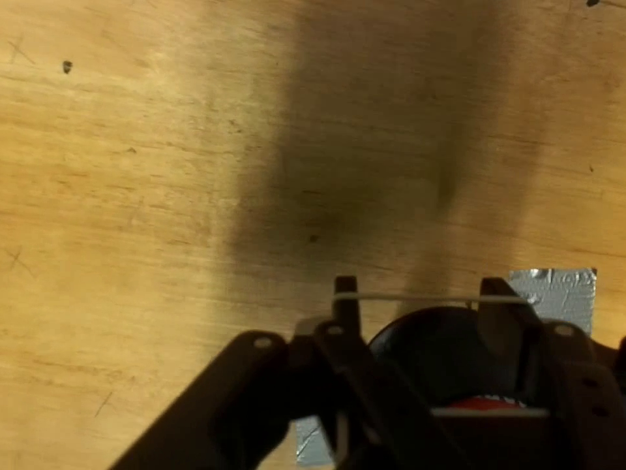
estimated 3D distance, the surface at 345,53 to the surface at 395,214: 83 mm
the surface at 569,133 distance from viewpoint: 239 mm
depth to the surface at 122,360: 262 mm
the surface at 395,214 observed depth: 247 mm
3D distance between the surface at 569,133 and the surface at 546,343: 162 mm
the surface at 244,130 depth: 238 mm
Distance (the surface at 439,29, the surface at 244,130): 107 mm
